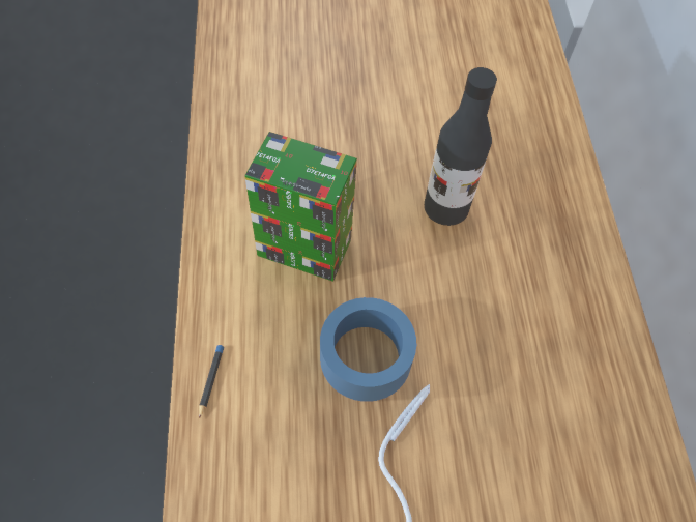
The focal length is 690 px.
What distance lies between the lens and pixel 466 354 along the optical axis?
80.1 centimetres

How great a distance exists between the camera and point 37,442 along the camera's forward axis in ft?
5.102

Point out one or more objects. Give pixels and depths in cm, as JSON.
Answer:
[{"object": "bottle", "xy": [461, 152], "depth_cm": 76.8}, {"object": "box", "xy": [301, 204], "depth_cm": 72.2}]

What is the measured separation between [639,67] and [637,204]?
0.791 ft

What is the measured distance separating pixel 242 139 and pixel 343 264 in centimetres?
24.2

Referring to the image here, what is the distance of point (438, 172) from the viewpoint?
0.816m

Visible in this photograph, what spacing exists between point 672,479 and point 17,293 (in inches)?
61.52

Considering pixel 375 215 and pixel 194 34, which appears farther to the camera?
pixel 194 34

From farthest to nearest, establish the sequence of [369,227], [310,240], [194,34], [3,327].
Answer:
[194,34] > [3,327] > [369,227] > [310,240]

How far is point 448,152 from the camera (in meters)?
0.776

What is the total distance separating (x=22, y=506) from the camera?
148.5 centimetres

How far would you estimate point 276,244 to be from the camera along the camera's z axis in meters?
0.816

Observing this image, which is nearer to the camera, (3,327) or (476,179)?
(476,179)

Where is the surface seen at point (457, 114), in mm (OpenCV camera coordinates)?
(119, -160, 753)

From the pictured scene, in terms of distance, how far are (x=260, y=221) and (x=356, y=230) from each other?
149mm

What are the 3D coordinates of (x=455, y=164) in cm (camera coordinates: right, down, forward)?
(12.2, -11.0, 78.4)

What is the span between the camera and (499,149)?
95.7 centimetres

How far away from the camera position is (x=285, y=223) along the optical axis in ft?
2.513
